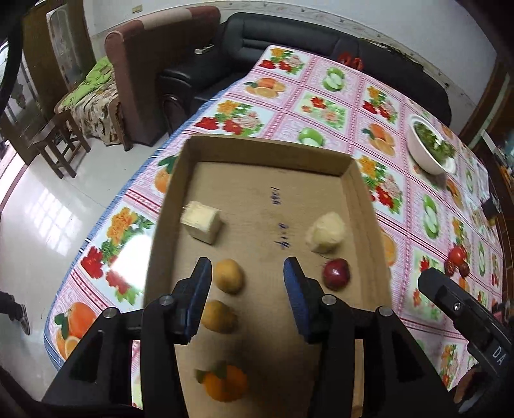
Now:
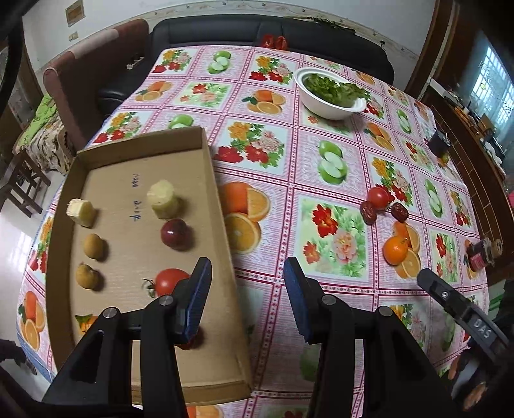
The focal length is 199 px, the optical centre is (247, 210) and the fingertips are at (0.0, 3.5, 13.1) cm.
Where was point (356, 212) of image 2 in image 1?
[442, 266]
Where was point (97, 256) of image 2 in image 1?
[234, 290]
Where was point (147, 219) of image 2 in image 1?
[298, 250]
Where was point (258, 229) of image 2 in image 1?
[390, 274]
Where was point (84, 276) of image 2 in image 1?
[215, 317]
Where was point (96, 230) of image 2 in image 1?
[227, 251]
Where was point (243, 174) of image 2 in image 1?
[377, 216]
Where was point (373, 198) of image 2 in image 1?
[454, 256]
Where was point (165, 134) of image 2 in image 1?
[318, 152]
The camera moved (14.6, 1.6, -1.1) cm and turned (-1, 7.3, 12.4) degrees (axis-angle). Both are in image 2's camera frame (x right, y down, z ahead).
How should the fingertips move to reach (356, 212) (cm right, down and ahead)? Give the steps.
Same point in image 1: (442, 266)
Lens distortion: too large to triangulate
Depth by eye: about 23.5 cm
Right of the camera: about 14.5 cm
Down from the camera: about 0.3 cm
From the fingertips = (right, down, depth) - fingertips = (14.5, 0.3, 23.5) - (0.0, 3.5, 13.1) = (14.5, -3.2, 10.4) cm
Between the fingers? no
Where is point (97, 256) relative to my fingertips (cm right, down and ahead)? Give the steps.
Same point in image 1: (234, 290)
Lens distortion: too large to triangulate
Depth by eye: about 16.6 cm
Right of the camera: about -16.3 cm
Down from the camera: about 4.9 cm
From the fingertips = (right, down, depth) - fingertips = (-16.3, 4.9, 16.6) - (0.0, 3.5, 13.1) = (-16.3, 1.4, 3.5) cm
Between the fingers? no
